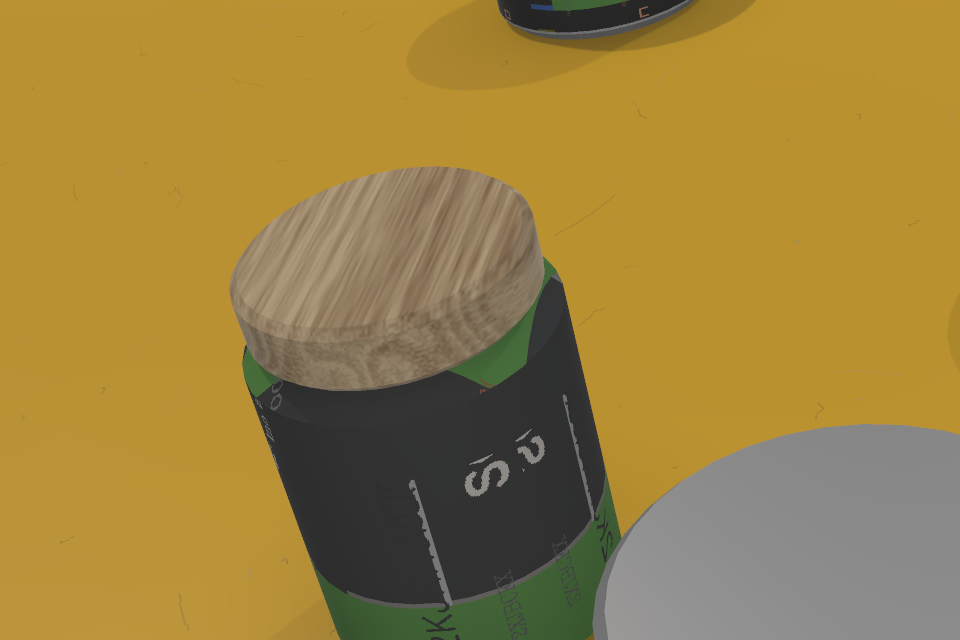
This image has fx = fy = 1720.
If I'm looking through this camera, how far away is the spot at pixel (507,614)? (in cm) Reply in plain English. The picture puts the spot at pixel (507,614) at a depth of 35.4 cm.
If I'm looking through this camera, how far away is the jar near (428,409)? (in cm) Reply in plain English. The picture puts the jar near (428,409) at a depth of 32.5 cm.
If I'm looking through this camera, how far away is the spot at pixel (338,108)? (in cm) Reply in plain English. The picture puts the spot at pixel (338,108) at a depth of 63.2 cm.
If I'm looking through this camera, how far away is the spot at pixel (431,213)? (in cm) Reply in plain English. The picture puts the spot at pixel (431,213) at a depth of 34.7 cm.
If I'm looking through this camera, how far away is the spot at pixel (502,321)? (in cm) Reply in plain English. The picture puts the spot at pixel (502,321) at a depth of 32.8 cm.
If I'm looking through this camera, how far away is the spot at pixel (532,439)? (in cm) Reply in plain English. The picture puts the spot at pixel (532,439) at a depth of 33.9 cm.
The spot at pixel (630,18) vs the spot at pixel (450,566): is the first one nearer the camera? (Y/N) N
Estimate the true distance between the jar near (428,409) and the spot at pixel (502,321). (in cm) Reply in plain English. The spot at pixel (502,321) lies at a distance from the jar near (428,409) of about 2.2 cm.
